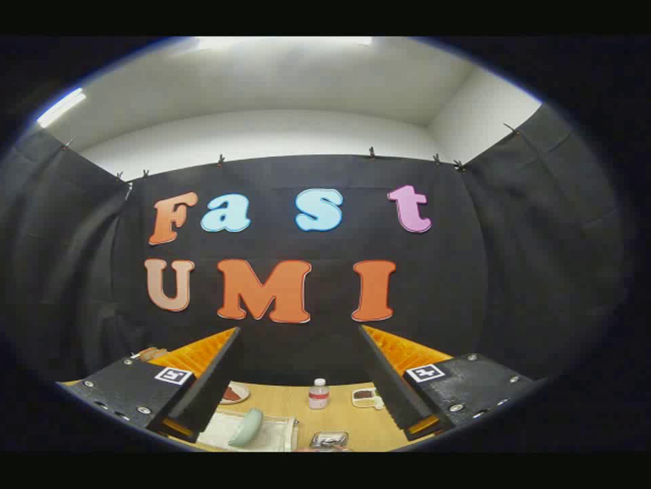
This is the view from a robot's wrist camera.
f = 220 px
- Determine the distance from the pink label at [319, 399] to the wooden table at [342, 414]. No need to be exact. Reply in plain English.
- About 12 centimetres, straight-line.
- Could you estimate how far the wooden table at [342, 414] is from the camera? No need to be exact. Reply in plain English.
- The wooden table at [342, 414] sits about 54 centimetres away.
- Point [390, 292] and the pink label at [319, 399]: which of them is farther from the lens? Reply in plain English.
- Point [390, 292].
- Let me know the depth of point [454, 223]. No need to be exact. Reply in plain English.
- Maybe 84 centimetres.
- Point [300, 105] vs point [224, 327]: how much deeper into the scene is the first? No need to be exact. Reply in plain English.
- It's 69 centimetres farther away.
